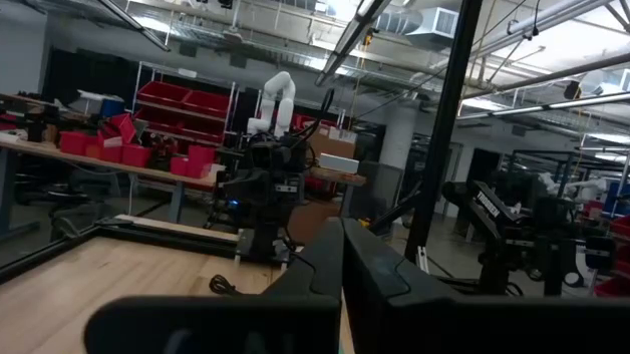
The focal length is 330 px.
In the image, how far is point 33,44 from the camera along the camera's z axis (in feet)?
13.145

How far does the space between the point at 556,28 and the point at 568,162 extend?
193.4 centimetres

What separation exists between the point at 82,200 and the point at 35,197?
0.385m

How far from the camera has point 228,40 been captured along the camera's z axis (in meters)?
4.415

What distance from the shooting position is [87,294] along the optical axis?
1.589 feet

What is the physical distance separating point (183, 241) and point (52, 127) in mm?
2231

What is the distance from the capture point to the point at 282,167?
608mm

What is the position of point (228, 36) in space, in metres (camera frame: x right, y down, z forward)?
(-1.168, -1.888, 4.379)

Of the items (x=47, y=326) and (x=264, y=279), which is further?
(x=264, y=279)

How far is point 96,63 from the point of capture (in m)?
4.203

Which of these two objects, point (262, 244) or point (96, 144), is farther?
point (96, 144)

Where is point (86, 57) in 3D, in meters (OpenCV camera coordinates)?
(-2.946, -1.539, 4.172)

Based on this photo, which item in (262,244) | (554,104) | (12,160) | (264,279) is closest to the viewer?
(264,279)

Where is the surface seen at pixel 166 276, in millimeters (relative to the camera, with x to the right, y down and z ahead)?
(-274, 183, 593)

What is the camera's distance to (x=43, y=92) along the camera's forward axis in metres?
4.077

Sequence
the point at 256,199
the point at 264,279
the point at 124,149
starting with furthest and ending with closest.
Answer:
1. the point at 124,149
2. the point at 264,279
3. the point at 256,199

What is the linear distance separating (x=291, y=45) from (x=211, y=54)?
43.87 inches

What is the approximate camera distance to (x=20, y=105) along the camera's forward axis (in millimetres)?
2427

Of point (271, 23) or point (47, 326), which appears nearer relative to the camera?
point (47, 326)

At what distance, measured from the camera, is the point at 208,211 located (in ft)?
12.602

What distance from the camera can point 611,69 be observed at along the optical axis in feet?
12.142

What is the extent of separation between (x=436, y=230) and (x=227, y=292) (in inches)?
162.79

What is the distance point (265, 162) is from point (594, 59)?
15.100ft
